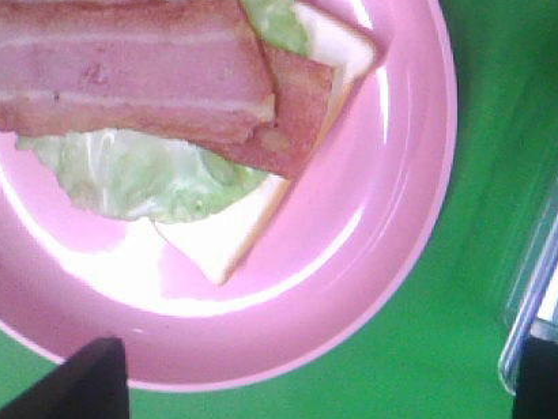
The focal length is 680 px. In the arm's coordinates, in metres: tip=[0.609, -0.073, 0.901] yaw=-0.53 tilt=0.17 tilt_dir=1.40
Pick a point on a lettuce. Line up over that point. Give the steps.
Lettuce: at (120, 174)
Spot straight below the gripper: (335, 215)
Gap right in the image ≈ -0.077 m
Gap up in the image ≈ 0.017 m
Image right, in the arm's axes = (cos(yaw), sin(yaw)) = (cos(-0.53), sin(-0.53)) = (0.863, -0.506)
Image up, in the arm's axes = (-sin(yaw), cos(yaw)) = (0.506, 0.863)
Move = gap right × image right + gap up × image up = -0.077 × (0.863, -0.506) + 0.017 × (0.506, 0.863) = (-0.058, 0.054) m
New position = tip + move = (0.609, -0.073) + (-0.058, 0.054) = (0.551, -0.019) m
Distance to move = √((-0.058)² + 0.054²) = 0.079 m
Lined up to begin with (within 0.02 m)? 0.079 ≥ 0.02, so no
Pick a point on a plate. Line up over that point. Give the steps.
Plate: at (63, 276)
Spot straight below the gripper: (335, 215)
Gap right in the image ≈ -0.107 m
Gap up in the image ≈ -0.027 m
Image right, in the arm's axes = (cos(yaw), sin(yaw)) = (cos(-0.53), sin(-0.53)) = (0.863, -0.506)
Image up, in the arm's axes = (-sin(yaw), cos(yaw)) = (0.506, 0.863)
Move = gap right × image right + gap up × image up = -0.107 × (0.863, -0.506) + (-0.027) × (0.506, 0.863) = (-0.106, 0.031) m
New position = tip + move = (0.609, -0.073) + (-0.106, 0.031) = (0.503, -0.042) m
Distance to move = √((-0.106)² + 0.031²) = 0.110 m
Lined up to begin with (within 0.02 m)? 0.110 ≥ 0.02, so no
